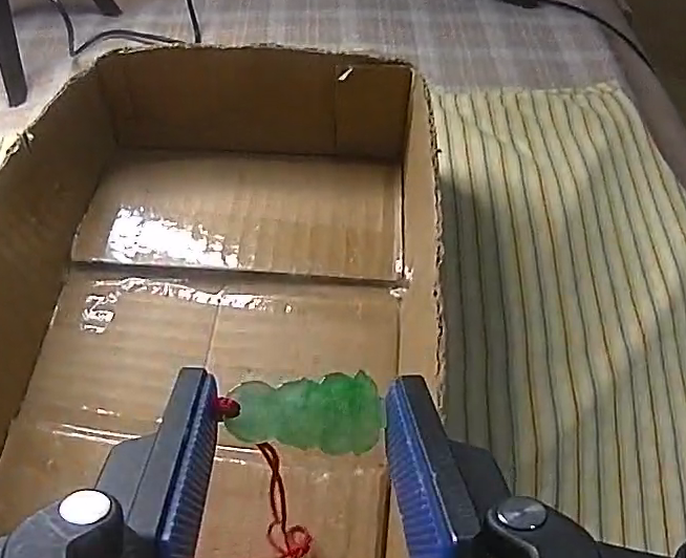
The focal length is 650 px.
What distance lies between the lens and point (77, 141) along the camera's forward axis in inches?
11.41

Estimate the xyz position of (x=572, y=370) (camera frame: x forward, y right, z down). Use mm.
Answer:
(257, 96, 39)

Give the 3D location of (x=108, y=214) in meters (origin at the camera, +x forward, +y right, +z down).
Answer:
(0.302, -0.115, -0.031)

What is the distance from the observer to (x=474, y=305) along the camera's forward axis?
276mm

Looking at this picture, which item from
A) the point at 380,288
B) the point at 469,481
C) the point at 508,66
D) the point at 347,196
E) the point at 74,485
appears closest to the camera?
the point at 469,481

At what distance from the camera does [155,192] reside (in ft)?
1.01

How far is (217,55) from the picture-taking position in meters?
0.29

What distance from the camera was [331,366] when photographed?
258mm

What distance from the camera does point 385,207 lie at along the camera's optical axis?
0.993ft

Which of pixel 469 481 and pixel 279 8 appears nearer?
pixel 469 481

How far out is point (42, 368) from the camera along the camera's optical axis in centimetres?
25.6

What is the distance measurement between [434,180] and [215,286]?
4.22 inches

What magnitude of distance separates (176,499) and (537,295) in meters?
0.22

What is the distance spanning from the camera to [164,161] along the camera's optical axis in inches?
12.70

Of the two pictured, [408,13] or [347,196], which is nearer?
[347,196]

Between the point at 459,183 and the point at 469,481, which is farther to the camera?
the point at 459,183

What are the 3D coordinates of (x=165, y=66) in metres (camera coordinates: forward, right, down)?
(0.291, -0.085, -0.102)

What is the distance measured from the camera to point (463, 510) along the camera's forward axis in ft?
0.28

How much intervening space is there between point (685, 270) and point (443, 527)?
0.818 feet

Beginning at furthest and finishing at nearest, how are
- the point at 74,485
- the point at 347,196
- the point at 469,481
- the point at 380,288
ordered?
1. the point at 347,196
2. the point at 380,288
3. the point at 74,485
4. the point at 469,481

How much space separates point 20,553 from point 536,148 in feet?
1.03

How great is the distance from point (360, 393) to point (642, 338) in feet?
0.62

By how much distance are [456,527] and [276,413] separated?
49 mm
